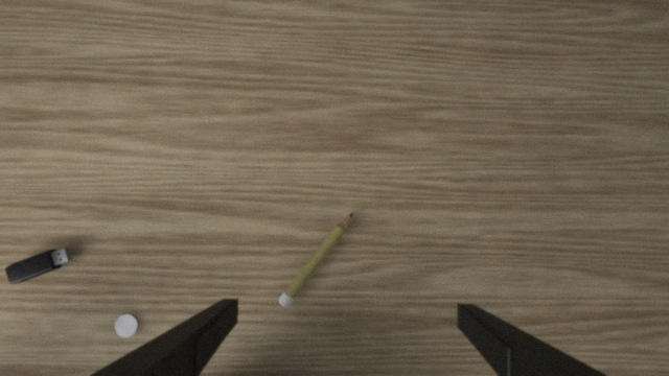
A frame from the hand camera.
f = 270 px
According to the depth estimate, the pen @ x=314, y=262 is 235 mm from the camera.
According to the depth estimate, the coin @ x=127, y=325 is 236 mm from the camera.
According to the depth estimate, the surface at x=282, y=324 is 241 mm from the camera.
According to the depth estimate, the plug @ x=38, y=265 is 232 mm from the camera.
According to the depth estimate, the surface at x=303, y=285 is 236 mm from the camera.
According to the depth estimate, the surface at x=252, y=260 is 244 mm from the camera.
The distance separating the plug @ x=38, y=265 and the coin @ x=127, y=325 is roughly 90 mm.
